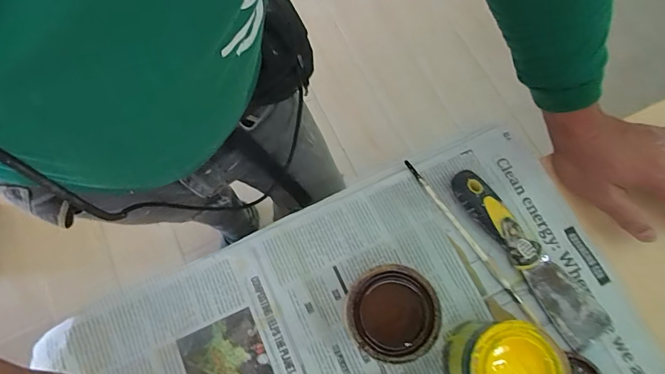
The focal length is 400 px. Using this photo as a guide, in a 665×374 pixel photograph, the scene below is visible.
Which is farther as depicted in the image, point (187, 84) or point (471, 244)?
point (471, 244)

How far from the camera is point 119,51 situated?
221 millimetres

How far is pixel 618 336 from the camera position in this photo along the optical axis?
1.182ft

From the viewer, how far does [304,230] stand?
0.40m

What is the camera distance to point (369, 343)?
29.6 centimetres

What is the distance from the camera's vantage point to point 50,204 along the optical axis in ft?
1.40

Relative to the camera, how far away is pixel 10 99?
0.711 ft

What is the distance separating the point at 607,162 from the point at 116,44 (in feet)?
1.36

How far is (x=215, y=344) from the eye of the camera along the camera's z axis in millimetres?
362

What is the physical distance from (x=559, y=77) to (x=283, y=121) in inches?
13.36

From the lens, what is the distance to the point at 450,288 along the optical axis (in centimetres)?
37.9

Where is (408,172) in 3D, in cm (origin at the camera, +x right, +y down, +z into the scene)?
(8.0, -1.5, 41.8)

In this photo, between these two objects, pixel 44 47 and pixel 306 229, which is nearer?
pixel 44 47

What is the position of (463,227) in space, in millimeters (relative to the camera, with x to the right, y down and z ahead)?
(130, 40, 395)

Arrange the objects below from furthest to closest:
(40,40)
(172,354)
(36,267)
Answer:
(36,267) > (172,354) > (40,40)

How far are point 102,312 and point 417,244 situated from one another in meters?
0.30

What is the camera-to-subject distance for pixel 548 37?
0.33 meters

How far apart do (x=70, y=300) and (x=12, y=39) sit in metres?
1.16

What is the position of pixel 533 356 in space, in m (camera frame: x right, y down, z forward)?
(0.149, 0.126, 0.295)

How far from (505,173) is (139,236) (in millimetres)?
1121

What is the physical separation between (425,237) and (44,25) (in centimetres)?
33.1

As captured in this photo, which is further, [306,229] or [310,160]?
[310,160]

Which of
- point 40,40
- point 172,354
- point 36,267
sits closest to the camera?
point 40,40
